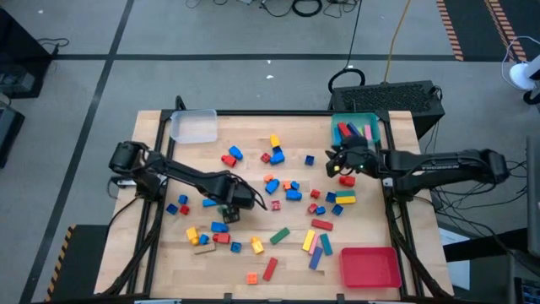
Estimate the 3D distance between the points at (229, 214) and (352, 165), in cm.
43.3
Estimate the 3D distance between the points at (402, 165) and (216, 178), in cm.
52.1
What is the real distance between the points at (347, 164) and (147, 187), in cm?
65.7
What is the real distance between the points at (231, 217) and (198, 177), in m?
0.238
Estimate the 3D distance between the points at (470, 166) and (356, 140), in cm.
29.8
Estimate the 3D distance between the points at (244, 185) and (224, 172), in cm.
8.7
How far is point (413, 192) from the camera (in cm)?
89.0
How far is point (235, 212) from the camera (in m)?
0.905
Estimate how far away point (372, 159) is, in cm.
74.5
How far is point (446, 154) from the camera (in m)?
0.720
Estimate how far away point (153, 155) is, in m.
0.670
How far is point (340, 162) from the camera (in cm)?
87.8
